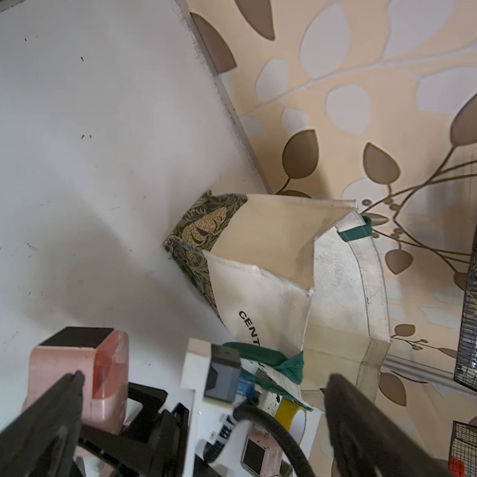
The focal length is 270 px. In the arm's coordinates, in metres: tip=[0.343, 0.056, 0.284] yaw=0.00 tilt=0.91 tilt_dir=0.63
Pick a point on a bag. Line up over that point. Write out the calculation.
Bag: at (278, 257)
Where the gripper would land: (22, 292)
Offset right in the picture: about 0.192 m
Offset up in the picture: about 0.033 m
Picture right, in the arm's axes = (cos(yaw), sin(yaw)) = (cos(0.00), sin(0.00)) = (1.000, 0.000)
Picture up, in the arm's axes = (-sin(yaw), cos(yaw)) = (0.000, 1.000)
Move = offset right * picture right + offset up * picture up = 0.192 * (1.000, 0.000) + 0.033 * (0.000, 1.000) = (0.192, 0.033) m
Target = tip + move = (0.343, 0.056) + (0.192, 0.033) = (0.535, 0.089) m
Length of the move = sqrt(0.192^2 + 0.033^2) = 0.195 m
Already lined up (within 0.02 m)? 0.195 >= 0.02, so no
